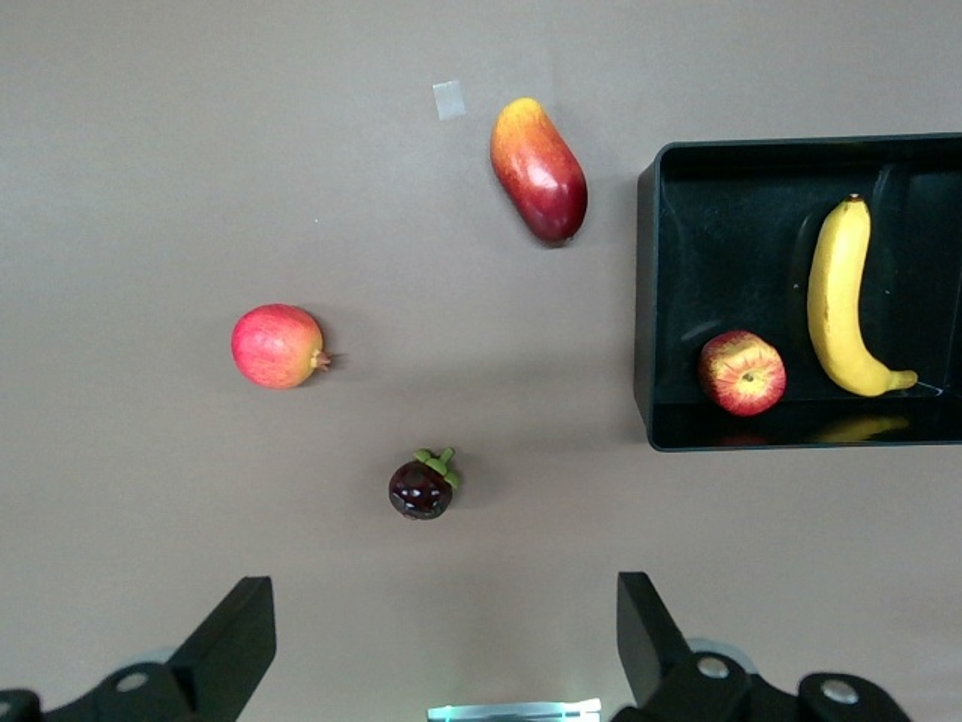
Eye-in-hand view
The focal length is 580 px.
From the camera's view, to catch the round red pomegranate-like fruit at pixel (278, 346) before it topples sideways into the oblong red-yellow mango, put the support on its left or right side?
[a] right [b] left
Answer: a
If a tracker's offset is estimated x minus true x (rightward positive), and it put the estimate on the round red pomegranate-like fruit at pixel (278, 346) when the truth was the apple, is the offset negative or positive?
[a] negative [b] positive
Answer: a
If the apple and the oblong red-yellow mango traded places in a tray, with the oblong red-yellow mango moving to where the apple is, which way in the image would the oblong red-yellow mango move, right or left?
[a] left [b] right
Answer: b
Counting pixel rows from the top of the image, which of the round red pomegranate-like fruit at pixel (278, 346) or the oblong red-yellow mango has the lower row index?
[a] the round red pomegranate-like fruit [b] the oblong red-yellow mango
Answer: b
